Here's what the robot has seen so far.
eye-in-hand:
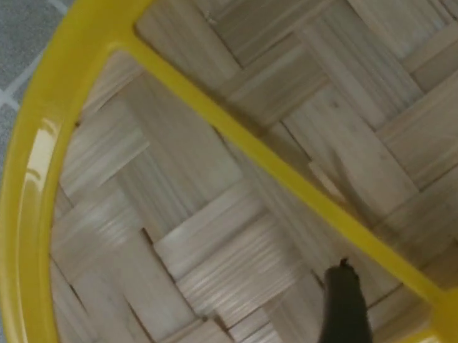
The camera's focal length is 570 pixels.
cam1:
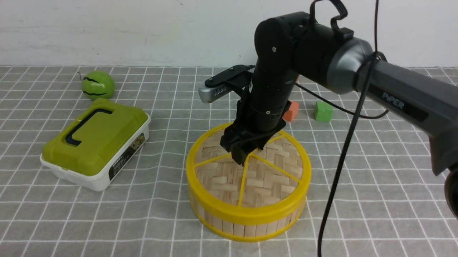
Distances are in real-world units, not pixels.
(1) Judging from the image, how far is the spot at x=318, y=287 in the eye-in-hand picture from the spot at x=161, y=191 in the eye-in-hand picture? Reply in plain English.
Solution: Just about 5.0 centimeters.
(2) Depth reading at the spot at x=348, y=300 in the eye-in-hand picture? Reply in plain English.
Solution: Maybe 9.9 centimeters.
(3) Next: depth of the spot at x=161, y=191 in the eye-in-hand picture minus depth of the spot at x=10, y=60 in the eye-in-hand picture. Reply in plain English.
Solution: My estimate is -7.4 centimeters.
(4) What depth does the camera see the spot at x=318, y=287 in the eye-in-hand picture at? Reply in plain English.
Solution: Approximately 15.3 centimeters.
